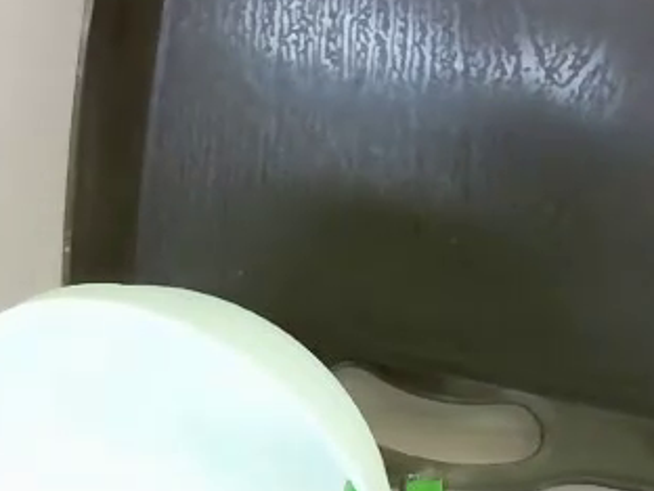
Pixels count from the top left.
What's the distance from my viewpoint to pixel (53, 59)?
11.0 in.
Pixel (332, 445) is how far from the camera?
5.2 in.
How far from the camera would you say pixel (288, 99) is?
10.4 in.
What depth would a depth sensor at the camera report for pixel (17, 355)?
5.4 in.
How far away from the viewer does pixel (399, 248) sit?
10.7 in.
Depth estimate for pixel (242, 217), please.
11.0 in.
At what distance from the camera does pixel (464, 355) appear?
11.0 in.
